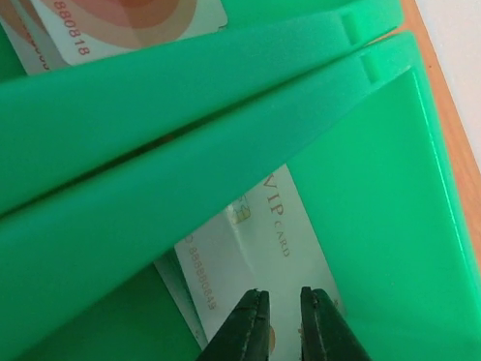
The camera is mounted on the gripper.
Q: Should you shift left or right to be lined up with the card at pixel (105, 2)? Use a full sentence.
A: In this image, the card at pixel (105, 2) sits on the gripper's left.
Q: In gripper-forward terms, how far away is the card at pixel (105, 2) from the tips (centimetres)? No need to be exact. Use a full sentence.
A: For the fingertips to be even with the card at pixel (105, 2), the arm must advance 4 cm.
